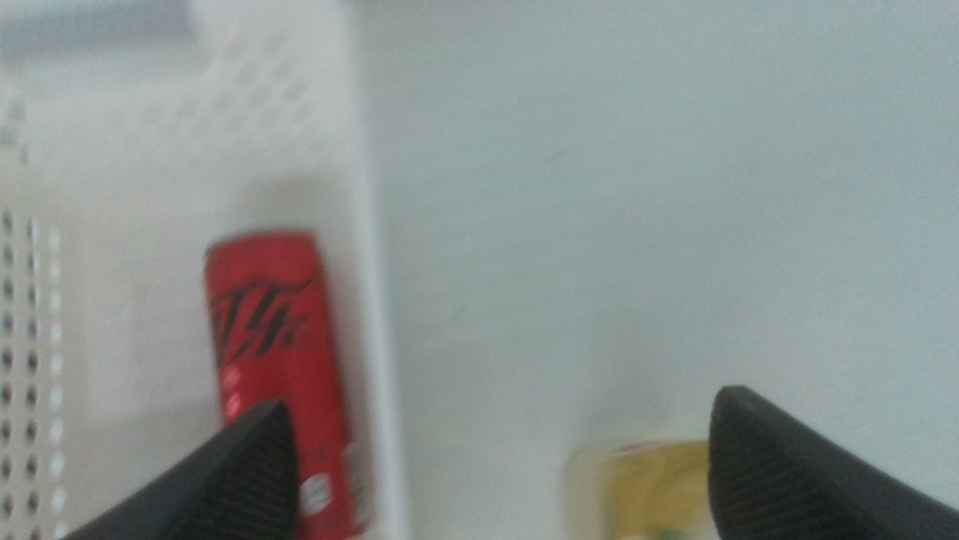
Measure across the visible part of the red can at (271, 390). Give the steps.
Physical size ≈ 4.8 cm
Endpoints: (221, 399), (341, 379)
Size in the image = √((341 - 221)² + (399 - 379)²) = 122 px
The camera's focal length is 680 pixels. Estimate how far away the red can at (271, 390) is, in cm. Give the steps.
Depth = focal length × physical size / size in the image = 680 × 4.8 / 122 = 26.8 cm
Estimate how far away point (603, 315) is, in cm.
36.3
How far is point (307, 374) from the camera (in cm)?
27.4
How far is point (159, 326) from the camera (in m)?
0.335
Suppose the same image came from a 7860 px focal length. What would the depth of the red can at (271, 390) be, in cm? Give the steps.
Depth = focal length × physical size / size in the image = 7860 × 4.8 / 122 = 309.2 cm
